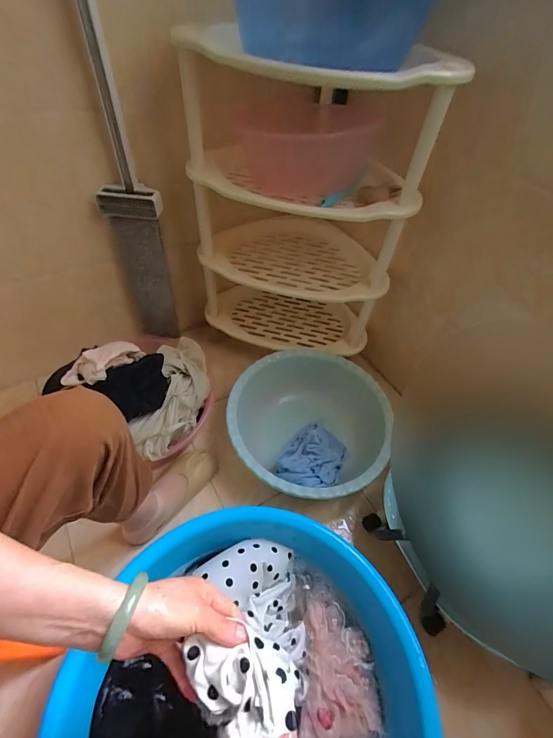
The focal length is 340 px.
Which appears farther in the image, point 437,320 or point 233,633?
point 437,320

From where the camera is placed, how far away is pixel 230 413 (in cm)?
75.3

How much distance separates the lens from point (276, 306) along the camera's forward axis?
105.7 cm

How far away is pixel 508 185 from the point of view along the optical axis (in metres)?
0.584

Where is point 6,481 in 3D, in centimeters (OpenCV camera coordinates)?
(-24.4, 10.2, 30.9)

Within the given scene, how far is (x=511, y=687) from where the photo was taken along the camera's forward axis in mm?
572

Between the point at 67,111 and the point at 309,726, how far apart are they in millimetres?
1037

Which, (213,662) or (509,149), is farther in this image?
(509,149)

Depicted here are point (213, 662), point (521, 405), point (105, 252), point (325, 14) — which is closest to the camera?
point (213, 662)

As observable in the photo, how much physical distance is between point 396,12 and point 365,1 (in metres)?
0.070

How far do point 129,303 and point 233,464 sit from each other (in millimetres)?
488

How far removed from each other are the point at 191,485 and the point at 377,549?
0.419 metres

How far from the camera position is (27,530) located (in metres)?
0.317

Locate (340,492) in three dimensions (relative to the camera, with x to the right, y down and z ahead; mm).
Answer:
(125, 242, 671)

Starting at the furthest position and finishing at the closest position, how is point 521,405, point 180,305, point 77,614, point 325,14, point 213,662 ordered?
point 180,305 → point 521,405 → point 325,14 → point 213,662 → point 77,614

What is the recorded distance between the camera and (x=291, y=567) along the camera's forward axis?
610 mm

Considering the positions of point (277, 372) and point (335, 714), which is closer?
point (335, 714)

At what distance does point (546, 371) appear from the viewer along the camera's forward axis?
629mm

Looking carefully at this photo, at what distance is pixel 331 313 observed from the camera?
1061 millimetres

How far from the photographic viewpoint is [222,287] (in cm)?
102.3

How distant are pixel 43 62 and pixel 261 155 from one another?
13.67 inches

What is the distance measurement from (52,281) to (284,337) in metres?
0.580

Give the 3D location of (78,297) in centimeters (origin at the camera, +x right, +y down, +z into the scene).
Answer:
(-48.7, -17.5, 84.0)
